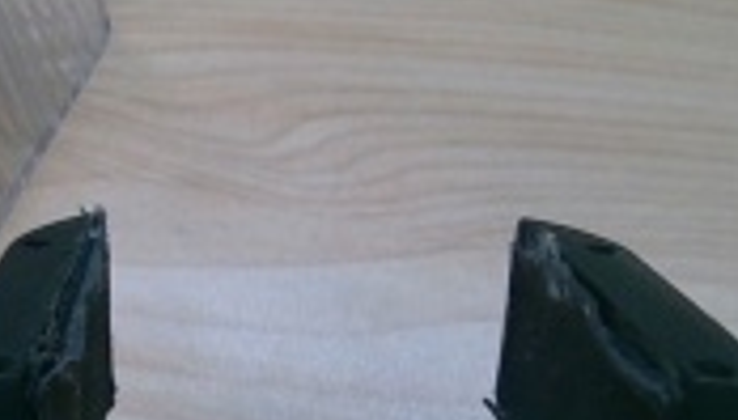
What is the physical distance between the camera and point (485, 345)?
175 mm

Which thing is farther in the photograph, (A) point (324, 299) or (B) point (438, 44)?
(B) point (438, 44)

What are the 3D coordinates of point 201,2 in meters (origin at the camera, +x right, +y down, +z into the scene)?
(-0.042, -0.052, 0.230)

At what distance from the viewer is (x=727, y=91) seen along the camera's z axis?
208mm

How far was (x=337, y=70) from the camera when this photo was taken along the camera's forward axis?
21.5cm

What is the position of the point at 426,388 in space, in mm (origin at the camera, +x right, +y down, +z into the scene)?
(10, 33, 170)

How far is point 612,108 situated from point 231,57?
0.086m

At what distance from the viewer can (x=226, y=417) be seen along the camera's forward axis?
16.7 centimetres

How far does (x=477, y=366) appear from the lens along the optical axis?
0.173 meters

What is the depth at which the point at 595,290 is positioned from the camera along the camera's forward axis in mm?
89

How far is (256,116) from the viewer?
20.8cm

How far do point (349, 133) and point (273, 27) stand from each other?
0.126 ft

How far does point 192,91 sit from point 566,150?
8.4cm

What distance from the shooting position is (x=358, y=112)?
0.208 metres

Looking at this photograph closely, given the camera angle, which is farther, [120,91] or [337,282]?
[120,91]

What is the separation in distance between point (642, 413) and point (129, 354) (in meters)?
0.120

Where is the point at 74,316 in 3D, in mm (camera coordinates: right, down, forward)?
(-27, 10, 82)

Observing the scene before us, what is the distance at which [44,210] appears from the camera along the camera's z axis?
0.195 meters

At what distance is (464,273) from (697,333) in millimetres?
103

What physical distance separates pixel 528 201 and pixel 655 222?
0.024 meters

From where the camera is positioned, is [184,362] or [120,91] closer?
[184,362]
